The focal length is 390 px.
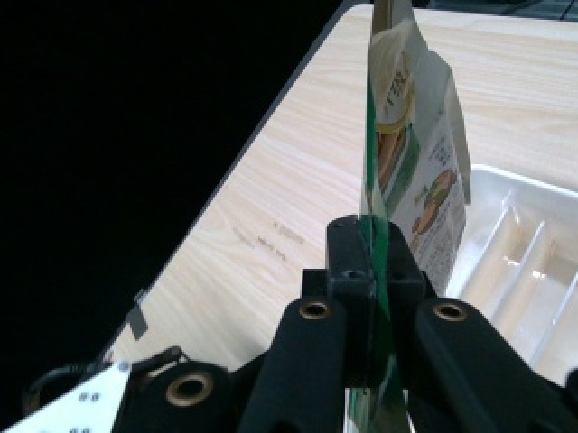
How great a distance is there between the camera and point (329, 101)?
0.474 meters

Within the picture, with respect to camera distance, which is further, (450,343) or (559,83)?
(559,83)

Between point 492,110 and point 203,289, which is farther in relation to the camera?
point 203,289

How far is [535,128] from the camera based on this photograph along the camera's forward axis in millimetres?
323

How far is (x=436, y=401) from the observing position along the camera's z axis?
0.062 m

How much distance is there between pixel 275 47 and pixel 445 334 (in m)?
0.618

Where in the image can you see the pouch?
(407, 163)

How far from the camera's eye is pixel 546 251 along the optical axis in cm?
27.7

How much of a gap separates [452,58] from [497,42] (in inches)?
1.75

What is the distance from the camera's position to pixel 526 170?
31.5 cm

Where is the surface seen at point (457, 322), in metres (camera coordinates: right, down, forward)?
(0.029, 0.018, 0.065)

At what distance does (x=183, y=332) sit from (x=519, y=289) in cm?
35.2

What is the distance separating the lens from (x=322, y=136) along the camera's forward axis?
0.458 metres

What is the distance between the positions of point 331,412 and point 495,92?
38.9 centimetres

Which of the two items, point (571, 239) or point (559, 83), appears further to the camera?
point (559, 83)

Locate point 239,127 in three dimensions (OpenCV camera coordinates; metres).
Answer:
(-0.077, -0.141, 0.628)

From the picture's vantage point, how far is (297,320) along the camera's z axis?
0.069 meters

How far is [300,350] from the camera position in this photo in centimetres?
6.1
